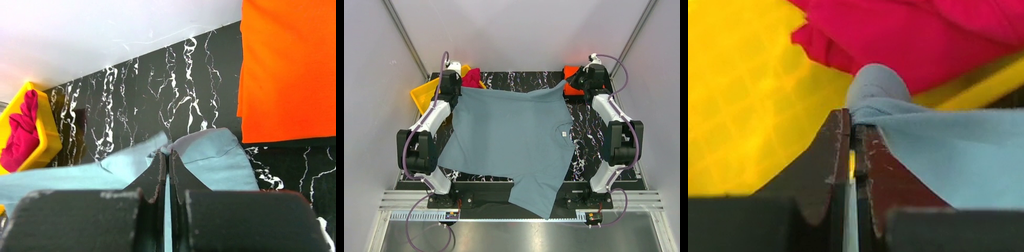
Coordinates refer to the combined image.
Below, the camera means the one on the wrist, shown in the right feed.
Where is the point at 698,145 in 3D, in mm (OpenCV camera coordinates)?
(-123, 15, 365)

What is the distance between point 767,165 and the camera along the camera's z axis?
35.0 cm

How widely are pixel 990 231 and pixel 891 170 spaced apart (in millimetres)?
66

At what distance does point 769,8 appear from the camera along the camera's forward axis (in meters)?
0.36

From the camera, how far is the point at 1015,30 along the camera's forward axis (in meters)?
0.25

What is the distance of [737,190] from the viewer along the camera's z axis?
35.4 centimetres

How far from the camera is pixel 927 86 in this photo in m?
0.28

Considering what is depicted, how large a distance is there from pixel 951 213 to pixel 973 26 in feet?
0.77

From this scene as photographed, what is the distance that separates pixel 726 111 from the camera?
362 mm

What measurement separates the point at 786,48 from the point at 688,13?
9.5 cm

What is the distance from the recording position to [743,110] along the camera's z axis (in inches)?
14.11

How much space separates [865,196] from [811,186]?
11 mm

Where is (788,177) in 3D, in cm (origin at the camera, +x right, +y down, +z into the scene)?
(-1.4, 1.0, 9.6)

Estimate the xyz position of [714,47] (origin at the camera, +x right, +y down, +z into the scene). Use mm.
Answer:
(-114, -64, 369)

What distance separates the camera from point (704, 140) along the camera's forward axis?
364 mm

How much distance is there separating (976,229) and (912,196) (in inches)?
2.06

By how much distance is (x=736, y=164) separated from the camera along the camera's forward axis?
14.03 inches

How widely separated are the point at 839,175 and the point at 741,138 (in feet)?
0.90
